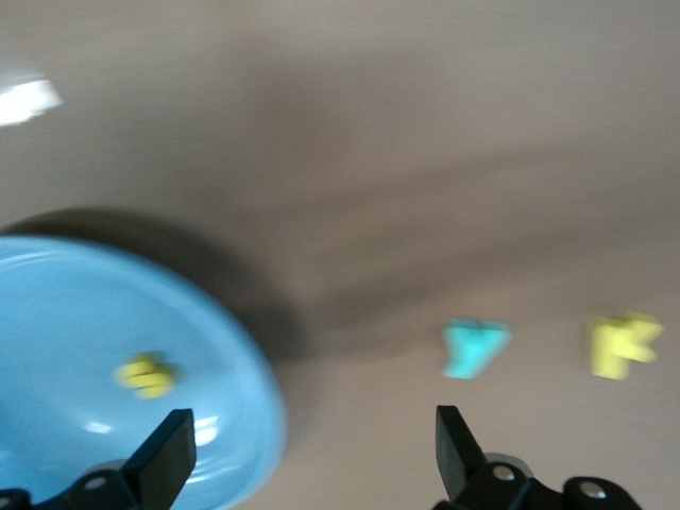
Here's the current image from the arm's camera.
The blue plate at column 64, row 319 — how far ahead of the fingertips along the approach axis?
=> Close to 0.042 m.
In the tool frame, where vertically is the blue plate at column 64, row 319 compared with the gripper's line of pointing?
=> I'd say 0.029 m up.
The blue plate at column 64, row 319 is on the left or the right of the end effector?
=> Left for the blue plate at column 64, row 319.
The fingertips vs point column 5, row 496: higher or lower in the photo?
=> In the photo, the fingertips appear higher than point column 5, row 496.
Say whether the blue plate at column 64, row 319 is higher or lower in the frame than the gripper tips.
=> The blue plate at column 64, row 319 is higher in the frame.
